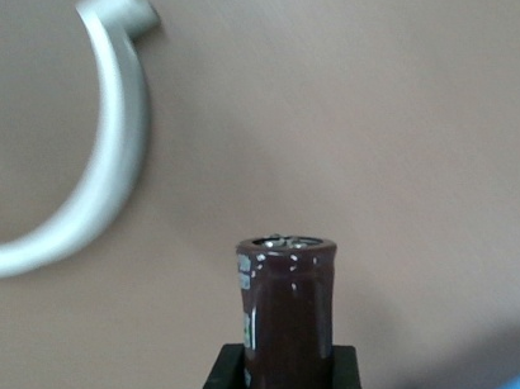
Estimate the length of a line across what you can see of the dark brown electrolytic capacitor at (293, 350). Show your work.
Actual size ≈ 2.5 cm
Edges: (245, 350), (332, 350)
Size in the image = 332 - 245 = 87 px
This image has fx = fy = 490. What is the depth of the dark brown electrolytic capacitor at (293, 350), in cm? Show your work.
Depth = focal length × actual size / size in the image = 490 × 2.5 / 87 = 14.1 cm
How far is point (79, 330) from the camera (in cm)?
26.2
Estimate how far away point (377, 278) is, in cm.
24.3
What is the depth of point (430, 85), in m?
0.23
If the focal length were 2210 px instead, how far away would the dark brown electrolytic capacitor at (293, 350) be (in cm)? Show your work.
Depth = focal length × actual size / size in the image = 2210 × 2.5 / 87 = 63.5 cm
